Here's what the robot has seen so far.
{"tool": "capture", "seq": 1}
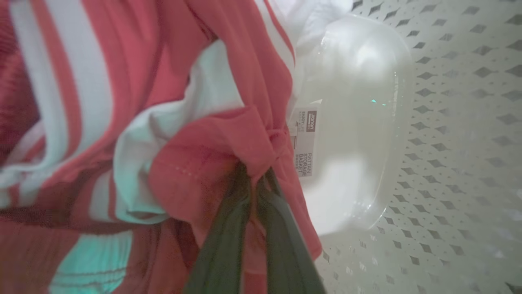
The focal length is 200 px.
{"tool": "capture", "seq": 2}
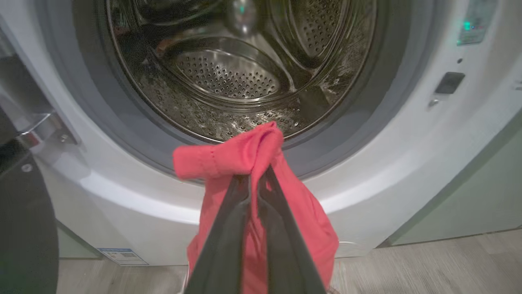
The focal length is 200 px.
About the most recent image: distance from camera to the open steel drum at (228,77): 57 cm.
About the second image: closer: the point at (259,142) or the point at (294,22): The point at (259,142).
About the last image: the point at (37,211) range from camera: 19 cm.
